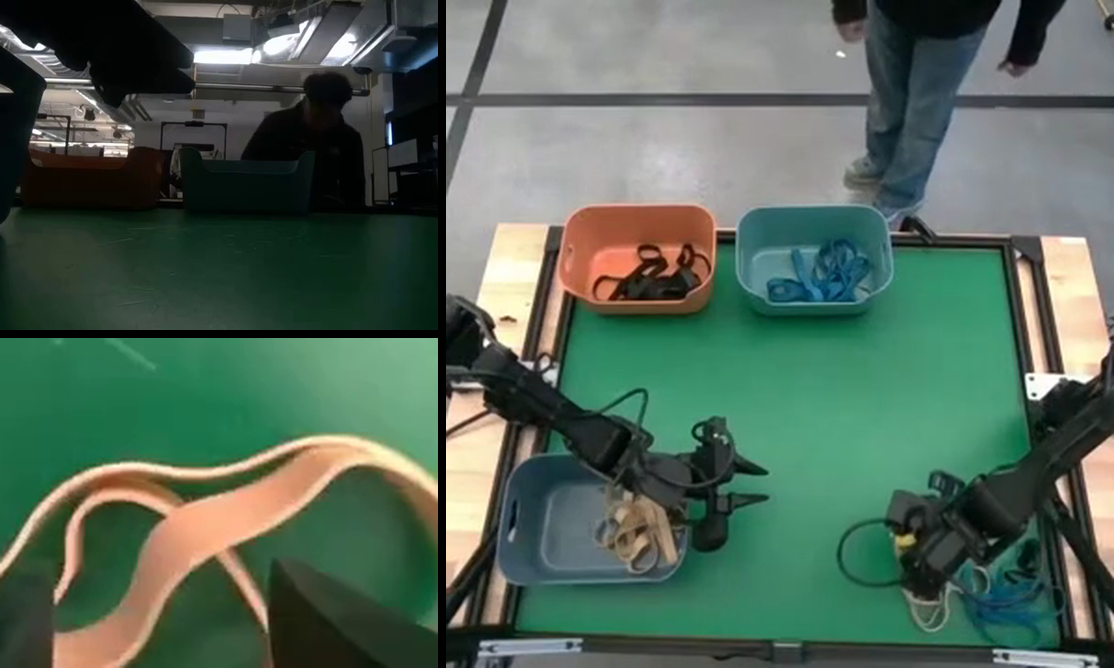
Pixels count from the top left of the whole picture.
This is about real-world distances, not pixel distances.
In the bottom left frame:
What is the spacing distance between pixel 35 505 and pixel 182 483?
31 mm

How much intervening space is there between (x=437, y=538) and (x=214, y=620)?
0.05 m

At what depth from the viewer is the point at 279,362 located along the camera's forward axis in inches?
5.54

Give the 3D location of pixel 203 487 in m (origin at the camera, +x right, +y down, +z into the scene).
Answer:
(-0.004, -0.003, 0.144)

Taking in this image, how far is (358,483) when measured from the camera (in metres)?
0.14

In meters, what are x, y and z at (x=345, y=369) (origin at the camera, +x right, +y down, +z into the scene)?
(0.024, -0.026, 0.141)

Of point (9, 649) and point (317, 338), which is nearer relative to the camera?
point (9, 649)

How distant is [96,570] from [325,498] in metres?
0.05

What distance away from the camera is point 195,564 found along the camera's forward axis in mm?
138

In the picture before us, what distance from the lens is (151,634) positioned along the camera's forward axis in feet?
0.49

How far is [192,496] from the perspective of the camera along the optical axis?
0.14 metres

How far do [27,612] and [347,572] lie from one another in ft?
0.27

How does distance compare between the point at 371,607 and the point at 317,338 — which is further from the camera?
the point at 317,338

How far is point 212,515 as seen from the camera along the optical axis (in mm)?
139

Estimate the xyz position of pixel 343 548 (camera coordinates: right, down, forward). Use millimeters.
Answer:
(24, 9, 148)

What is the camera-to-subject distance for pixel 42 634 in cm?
8.9

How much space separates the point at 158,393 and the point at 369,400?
0.04 meters

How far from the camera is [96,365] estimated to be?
140mm

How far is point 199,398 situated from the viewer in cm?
14.2
